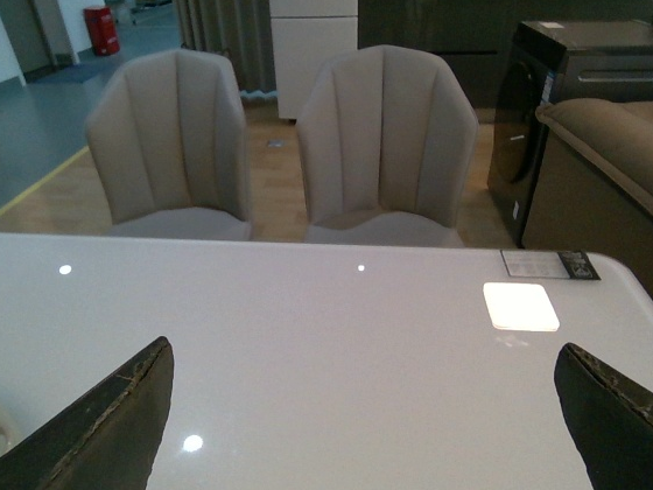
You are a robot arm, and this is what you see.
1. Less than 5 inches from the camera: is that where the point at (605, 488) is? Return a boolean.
true
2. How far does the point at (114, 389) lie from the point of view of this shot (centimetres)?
about 8.0 centimetres
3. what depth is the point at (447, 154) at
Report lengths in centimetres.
about 125.1 centimetres
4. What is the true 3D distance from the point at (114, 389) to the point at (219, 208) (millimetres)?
about 1465 millimetres
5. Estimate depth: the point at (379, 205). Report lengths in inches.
about 57.6 inches
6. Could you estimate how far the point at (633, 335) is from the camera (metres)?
about 0.611 metres
